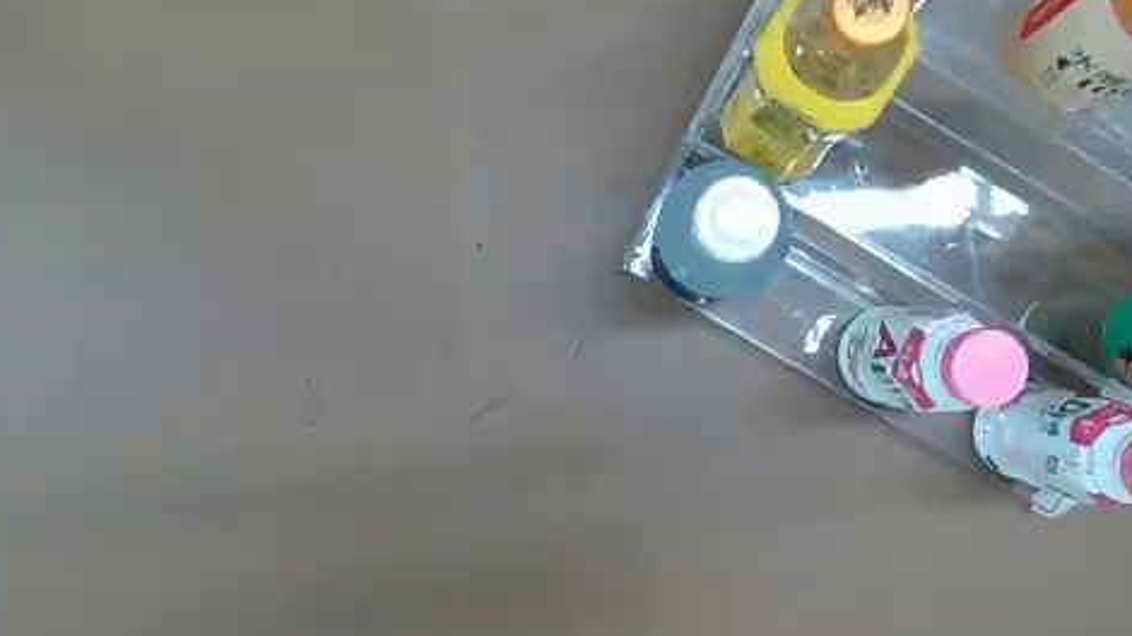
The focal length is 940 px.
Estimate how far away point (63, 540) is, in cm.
66.5
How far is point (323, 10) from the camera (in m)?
0.635
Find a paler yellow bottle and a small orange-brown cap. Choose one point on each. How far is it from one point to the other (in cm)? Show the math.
Paler yellow bottle: at (834, 54), depth ~ 35.4 cm
Small orange-brown cap: at (873, 1), depth ~ 33.6 cm
Difference across the image ~ 1.6 cm
Depth difference = 35.4 - 33.6 = 1.8 cm
Straight-line distance = sqrt(difference across the image**2 + depth difference**2) = sqrt(1.6**2 + 1.8**2) = 2.4 cm
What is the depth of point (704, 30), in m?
0.636
